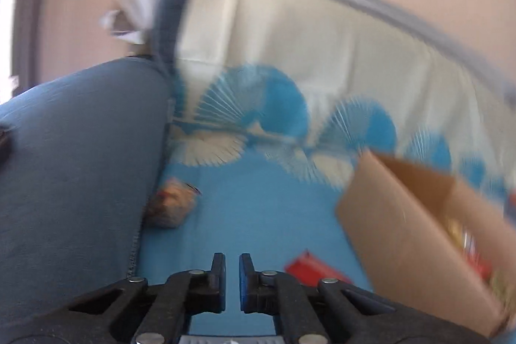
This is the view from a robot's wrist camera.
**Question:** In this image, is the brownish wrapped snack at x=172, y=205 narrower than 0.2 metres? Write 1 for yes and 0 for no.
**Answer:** 1

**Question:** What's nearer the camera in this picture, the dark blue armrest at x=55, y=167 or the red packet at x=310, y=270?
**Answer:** That would be the dark blue armrest.

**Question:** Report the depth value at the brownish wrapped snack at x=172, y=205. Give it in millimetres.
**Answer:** 319 millimetres, roughly.

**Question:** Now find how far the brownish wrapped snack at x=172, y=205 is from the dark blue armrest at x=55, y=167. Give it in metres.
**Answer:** Estimated: 0.185 metres.

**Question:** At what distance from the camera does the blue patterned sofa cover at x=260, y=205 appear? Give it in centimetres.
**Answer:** About 43.5 centimetres.

